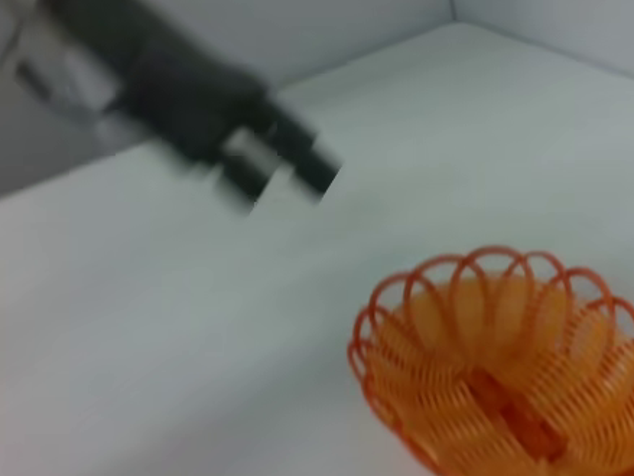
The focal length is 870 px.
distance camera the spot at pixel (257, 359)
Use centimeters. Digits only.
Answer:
52.3
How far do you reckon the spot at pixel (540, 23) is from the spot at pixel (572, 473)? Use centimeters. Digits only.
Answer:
54.1
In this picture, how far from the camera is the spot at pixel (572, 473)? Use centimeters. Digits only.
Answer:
36.5
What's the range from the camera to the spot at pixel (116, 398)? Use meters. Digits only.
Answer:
0.532
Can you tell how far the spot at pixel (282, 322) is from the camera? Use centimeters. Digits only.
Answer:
54.9
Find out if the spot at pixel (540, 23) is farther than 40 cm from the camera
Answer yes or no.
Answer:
Yes
